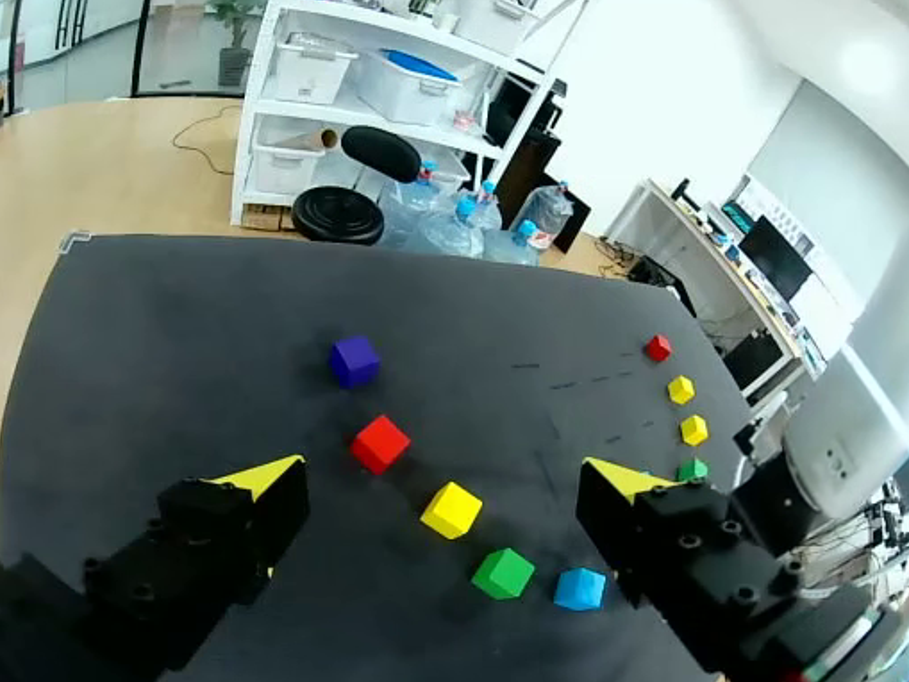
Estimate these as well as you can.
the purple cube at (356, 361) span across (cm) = 3.8
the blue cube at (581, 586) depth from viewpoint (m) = 0.234
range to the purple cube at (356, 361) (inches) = 11.9
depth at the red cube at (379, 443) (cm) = 26.1
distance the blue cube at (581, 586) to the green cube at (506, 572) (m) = 0.073
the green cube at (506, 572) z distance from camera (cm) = 22.6
